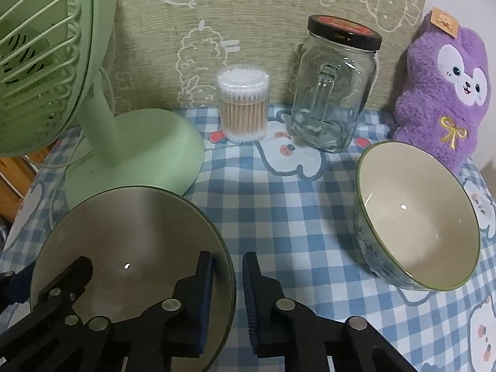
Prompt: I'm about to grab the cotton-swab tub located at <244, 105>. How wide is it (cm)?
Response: 5.2 cm

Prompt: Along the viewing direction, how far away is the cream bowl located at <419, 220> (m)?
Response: 0.161 m

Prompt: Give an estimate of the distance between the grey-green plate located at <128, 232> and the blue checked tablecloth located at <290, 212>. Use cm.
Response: 13.6 cm

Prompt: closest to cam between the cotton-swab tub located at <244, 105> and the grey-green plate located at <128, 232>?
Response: the grey-green plate

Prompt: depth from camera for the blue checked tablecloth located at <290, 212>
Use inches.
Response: 8.1 in

